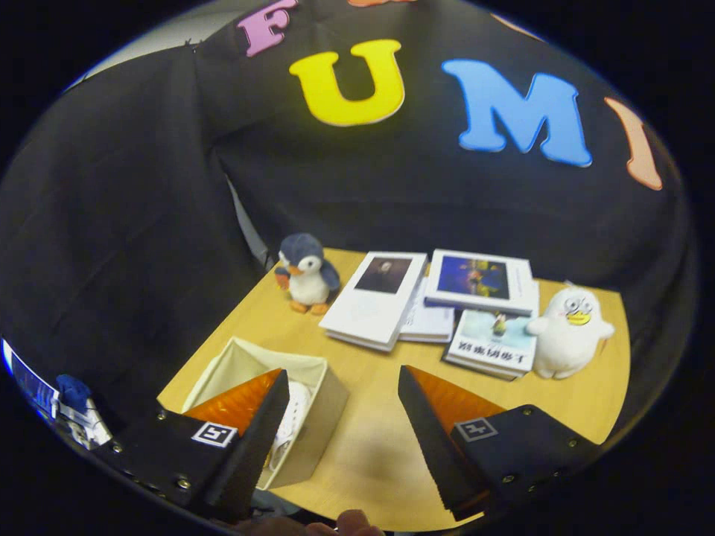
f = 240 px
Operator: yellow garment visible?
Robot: no
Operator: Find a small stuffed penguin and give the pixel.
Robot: <306, 273>
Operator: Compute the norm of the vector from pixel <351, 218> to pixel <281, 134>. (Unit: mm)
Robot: 416
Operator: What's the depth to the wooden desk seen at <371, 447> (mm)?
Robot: 325
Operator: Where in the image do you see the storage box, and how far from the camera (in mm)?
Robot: <320, 424>, 298 mm
